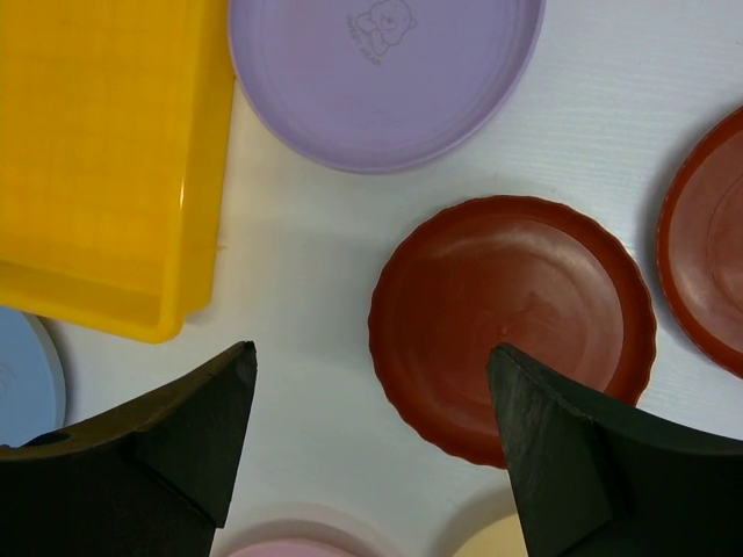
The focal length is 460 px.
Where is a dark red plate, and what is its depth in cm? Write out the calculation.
Pixel: (511, 315)
Endpoints: (381, 383), (634, 261)
Size in pixels = √((634 − 381)² + (383 − 261)²) = 281 px
Physical size ≈ 17.6 cm
Distance from the camera = focal length × physical size ÷ size in pixels = 460 × 17.6 ÷ 281 = 28.8 cm
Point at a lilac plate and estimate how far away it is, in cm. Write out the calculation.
Pixel: (383, 81)
Endpoints: (242, 87), (514, 87)
Size in pixels = 514 − 242 = 272 px
Physical size ≈ 18.3 cm
Distance from the camera = focal length × physical size ÷ size in pixels = 460 × 18.3 ÷ 272 = 30.9 cm
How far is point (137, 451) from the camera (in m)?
0.07
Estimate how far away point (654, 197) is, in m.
0.27
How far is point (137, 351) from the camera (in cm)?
37.1
